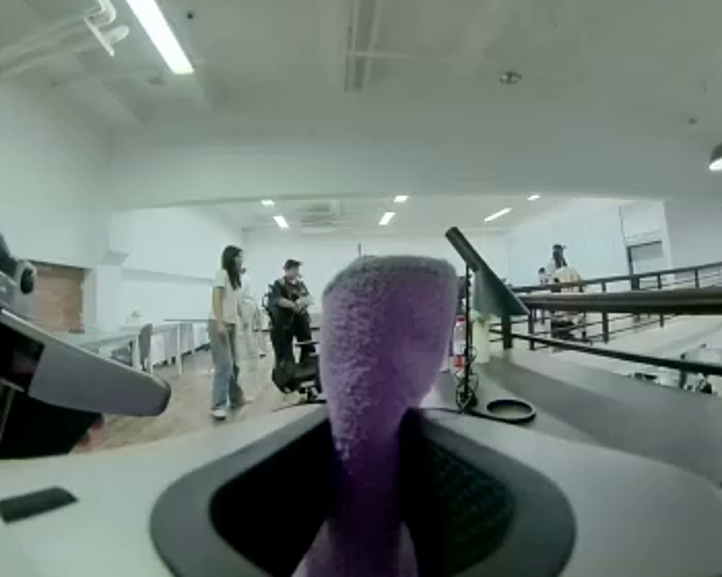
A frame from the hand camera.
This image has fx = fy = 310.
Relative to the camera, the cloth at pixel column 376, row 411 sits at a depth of 0.09 meters.
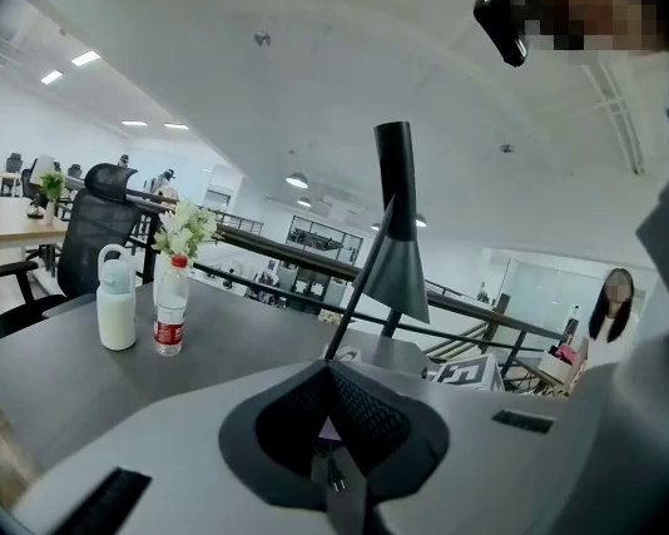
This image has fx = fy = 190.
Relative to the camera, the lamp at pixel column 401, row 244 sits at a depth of 0.25 meters.
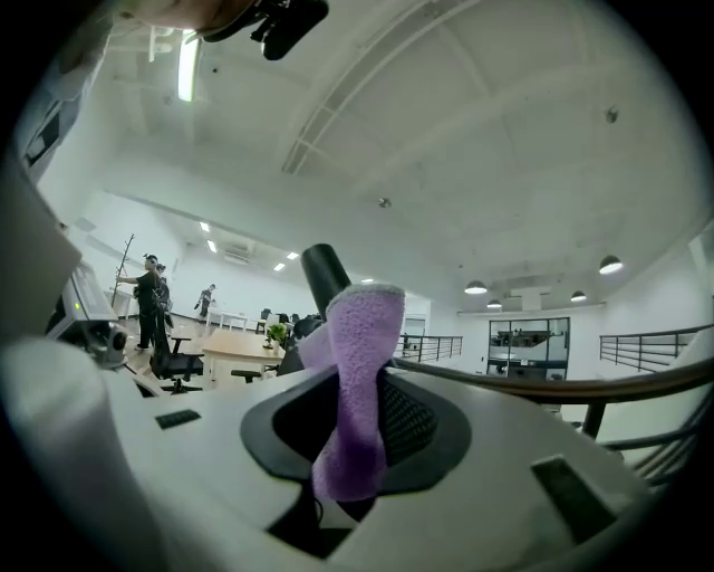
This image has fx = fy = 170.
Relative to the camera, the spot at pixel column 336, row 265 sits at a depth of 0.18 meters.
